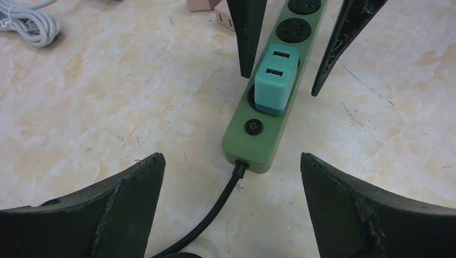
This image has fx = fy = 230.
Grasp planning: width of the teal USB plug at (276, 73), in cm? That'd be about 2.8 cm.
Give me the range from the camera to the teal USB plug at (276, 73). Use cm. I'd estimate 17.5 cm.
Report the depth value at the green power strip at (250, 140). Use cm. 20.2 cm.
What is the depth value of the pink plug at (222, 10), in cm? Roughly 29.2 cm from the viewpoint.
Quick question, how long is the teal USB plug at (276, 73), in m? Approximately 0.057 m.
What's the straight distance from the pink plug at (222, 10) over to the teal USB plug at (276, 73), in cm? 16.5 cm
